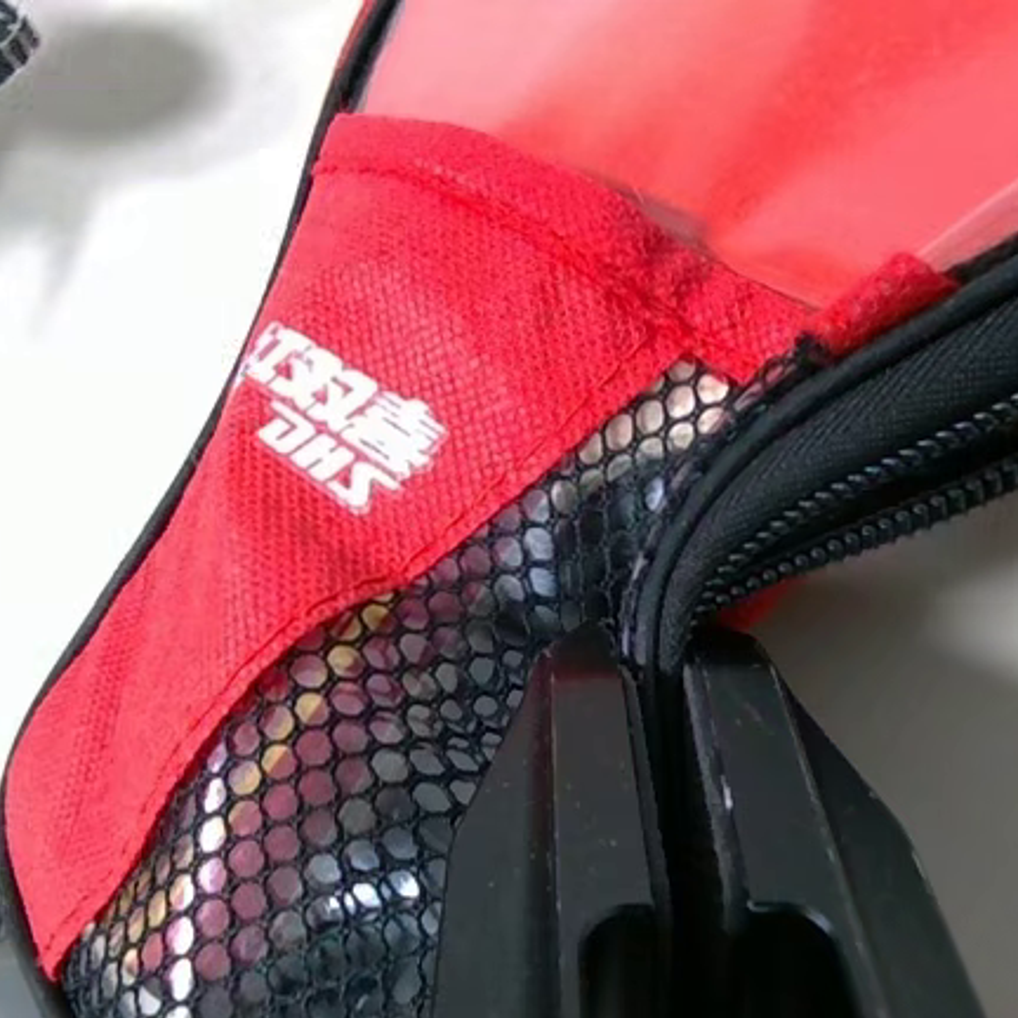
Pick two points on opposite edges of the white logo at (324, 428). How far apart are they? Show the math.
Physical size ≈ 1.4 cm
Edges: (298, 468), (362, 372)
Size in pixels = √((362 - 298)² + (468 - 372)²) = 115 px
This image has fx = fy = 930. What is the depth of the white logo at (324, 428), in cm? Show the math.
Depth = focal length × physical size / size in pixels = 930 × 1.4 / 115 = 11.3 cm
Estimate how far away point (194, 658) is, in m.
0.109
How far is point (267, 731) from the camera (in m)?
0.101
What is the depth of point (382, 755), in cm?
9.7
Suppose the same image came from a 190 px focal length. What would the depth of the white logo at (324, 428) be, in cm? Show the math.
Depth = focal length × physical size / size in pixels = 190 × 1.4 / 115 = 2.3 cm
